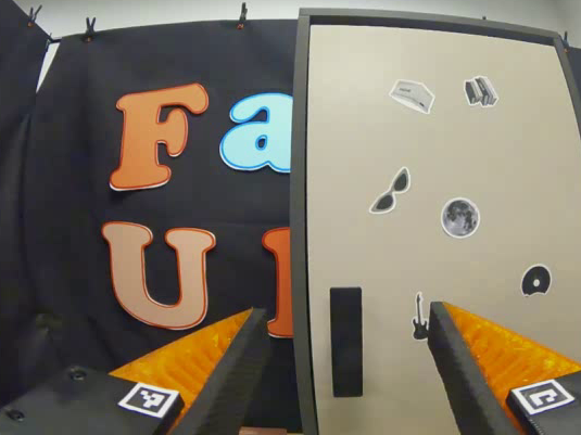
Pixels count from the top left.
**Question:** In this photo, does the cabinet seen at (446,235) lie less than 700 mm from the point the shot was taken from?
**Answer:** yes

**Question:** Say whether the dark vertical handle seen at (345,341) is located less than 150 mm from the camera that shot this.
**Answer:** no

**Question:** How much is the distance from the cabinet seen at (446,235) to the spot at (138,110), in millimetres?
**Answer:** Around 898 mm, point to point.

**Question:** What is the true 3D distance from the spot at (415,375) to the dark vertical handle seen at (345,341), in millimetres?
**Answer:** That's roughly 94 mm.

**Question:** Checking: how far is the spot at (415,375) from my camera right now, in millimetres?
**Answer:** That's 336 mm.

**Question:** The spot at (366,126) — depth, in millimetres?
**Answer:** Roughly 359 mm.

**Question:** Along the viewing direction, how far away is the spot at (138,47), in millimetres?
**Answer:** Looks like 944 mm.

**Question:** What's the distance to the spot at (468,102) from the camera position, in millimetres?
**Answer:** Close to 337 mm.

